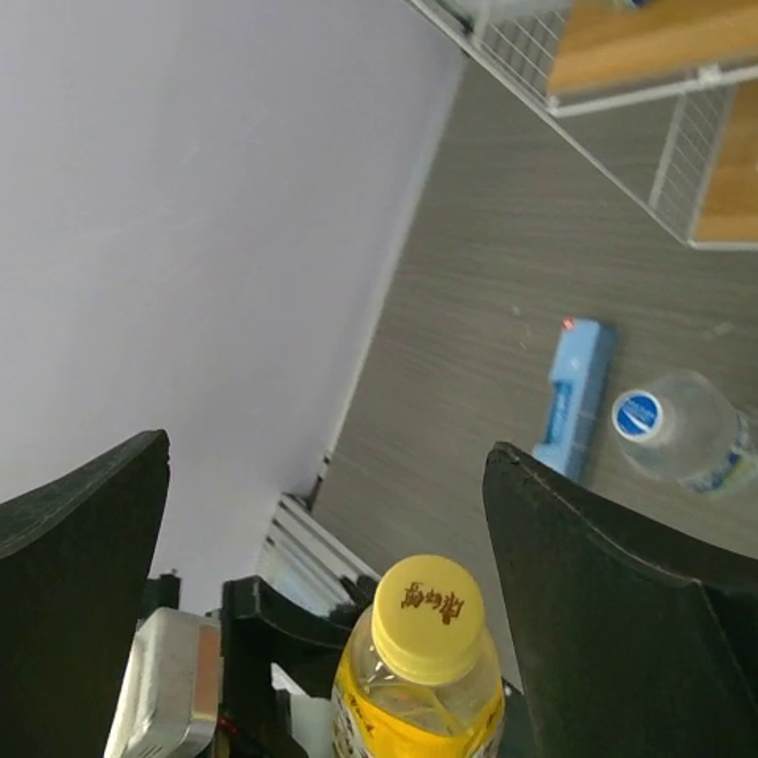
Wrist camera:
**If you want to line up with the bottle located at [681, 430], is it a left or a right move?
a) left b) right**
b)

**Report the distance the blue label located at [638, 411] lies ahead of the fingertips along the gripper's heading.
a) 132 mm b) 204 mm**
a)

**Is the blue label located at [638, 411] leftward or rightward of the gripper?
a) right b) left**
a)

